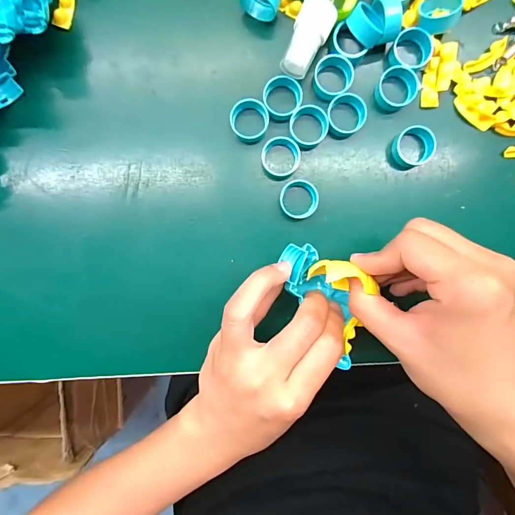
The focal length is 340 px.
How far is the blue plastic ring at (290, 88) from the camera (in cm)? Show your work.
Opposite edges: (282, 74), (282, 121)
Real span: about 3.1 cm
Span in pixels = 121 - 74 = 47 px
Depth = focal length * real span / span in pixels = 340 * 3.1 / 47 = 22.4 cm
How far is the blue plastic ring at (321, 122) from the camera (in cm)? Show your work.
Opposite edges: (308, 104), (308, 148)
Real span: about 3.0 cm
Span in pixels = 148 - 104 = 44 px
Depth = focal length * real span / span in pixels = 340 * 3.0 / 44 = 23.2 cm
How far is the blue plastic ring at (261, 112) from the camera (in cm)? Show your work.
Opposite edges: (249, 98), (249, 143)
Real span: about 3.0 cm
Span in pixels = 143 - 98 = 45 px
Depth = focal length * real span / span in pixels = 340 * 3.0 / 45 = 22.7 cm
